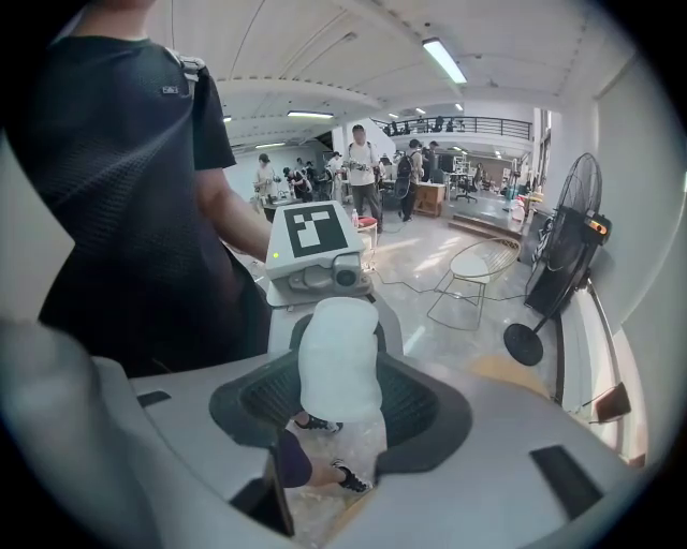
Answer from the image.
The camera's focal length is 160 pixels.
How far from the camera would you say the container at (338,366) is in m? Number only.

0.10

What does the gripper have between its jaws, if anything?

A whitish, translucent rounded object

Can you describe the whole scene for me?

A fisheye view looks out over a gripper in a bright, white-walled indoor workspace, with a person in a dark short-sleeved top standing close by on the left. Several people stand around further back, near tables and equipment, below a railed upper level. A wire-framed chair and a black standing fan are on the right side of the shiny floor.

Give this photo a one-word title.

Workshop

